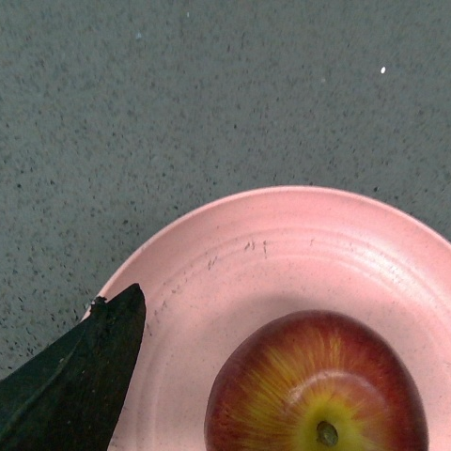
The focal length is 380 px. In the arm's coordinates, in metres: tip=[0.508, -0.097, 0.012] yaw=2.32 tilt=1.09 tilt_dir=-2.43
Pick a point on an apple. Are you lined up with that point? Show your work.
Apple: pixel (315, 391)
Spot straight below the gripper: (284, 333)
Error right in the image ≈ 0.009 m
Error up in the image ≈ -0.018 m
Image right, in the arm's axes = (cos(yaw), sin(yaw)) = (cos(2.32), sin(2.32)) = (-0.681, 0.732)
Image up, in the arm's axes = (-sin(yaw), cos(yaw)) = (-0.732, -0.681)
Move = error right × image right + error up × image up = 0.009 × (-0.681, 0.732) + (-0.018) × (-0.732, -0.681) = (0.007, 0.019) m
New position = tip + move = (0.508, -0.097) + (0.007, 0.019) = (0.515, -0.078) m
Distance to move = √(0.007² + 0.019²) = 0.02025 m
Lined up (within 0.02 m)? 0.02025 ≥ 0.02, so no
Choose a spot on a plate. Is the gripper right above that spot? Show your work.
Plate: pixel (283, 240)
Spot straight below the gripper: (284, 333)
Error right in the image ≈ 0.008 m
Error up in the image ≈ 0.068 m
Image right, in the arm's axes = (cos(yaw), sin(yaw)) = (cos(2.32), sin(2.32)) = (-0.681, 0.732)
Image up, in the arm's axes = (-sin(yaw), cos(yaw)) = (-0.732, -0.681)
Move = error right × image right + error up × image up = 0.008 × (-0.681, 0.732) + 0.068 × (-0.732, -0.681) = (-0.055, -0.040) m
New position = tip + move = (0.508, -0.097) + (-0.055, -0.040) = (0.453, -0.137) m
Distance to move = √((-0.055)² + (-0.040)²) = 0.068 m
Lined up (within 0.02 m)? 0.068 ≥ 0.02, so no
